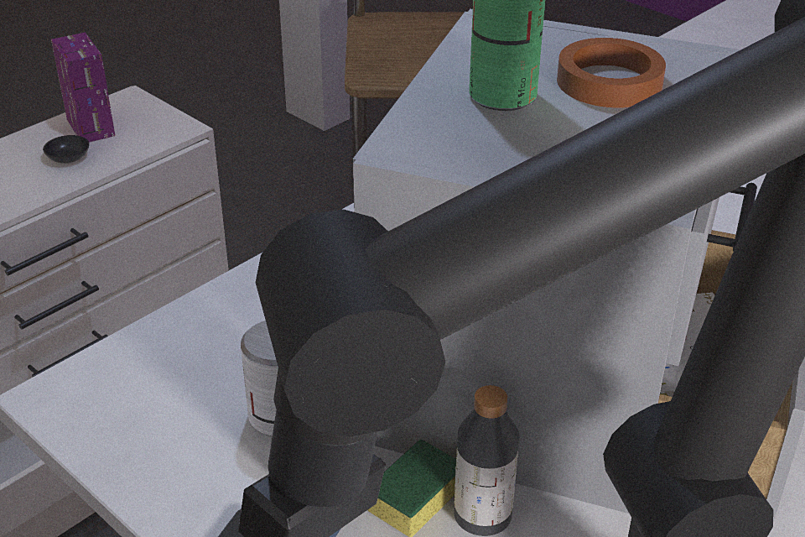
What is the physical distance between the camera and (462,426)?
104.9 cm

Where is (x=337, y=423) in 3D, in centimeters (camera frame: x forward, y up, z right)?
(66.2, -9.1, -3.8)

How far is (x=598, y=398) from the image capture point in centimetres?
104.6

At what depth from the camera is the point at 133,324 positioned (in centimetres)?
135.3

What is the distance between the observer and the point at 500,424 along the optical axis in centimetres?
102.6

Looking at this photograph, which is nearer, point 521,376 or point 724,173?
point 724,173

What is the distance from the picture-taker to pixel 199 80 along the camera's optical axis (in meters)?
3.560

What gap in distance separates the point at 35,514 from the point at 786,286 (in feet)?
5.176

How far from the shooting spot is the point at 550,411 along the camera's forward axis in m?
1.077

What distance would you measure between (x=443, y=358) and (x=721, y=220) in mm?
983

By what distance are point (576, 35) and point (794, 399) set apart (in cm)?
44.6

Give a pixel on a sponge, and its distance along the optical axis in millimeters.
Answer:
(415,487), 1098 millimeters

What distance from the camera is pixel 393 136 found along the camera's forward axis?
1028mm

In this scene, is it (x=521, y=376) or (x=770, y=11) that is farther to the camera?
(x=770, y=11)

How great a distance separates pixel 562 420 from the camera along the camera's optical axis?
107.8 cm

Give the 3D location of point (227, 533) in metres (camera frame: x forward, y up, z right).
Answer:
(1.086, -0.257, -0.170)

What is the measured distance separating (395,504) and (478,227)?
50.2 centimetres

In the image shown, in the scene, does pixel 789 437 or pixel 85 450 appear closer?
pixel 789 437
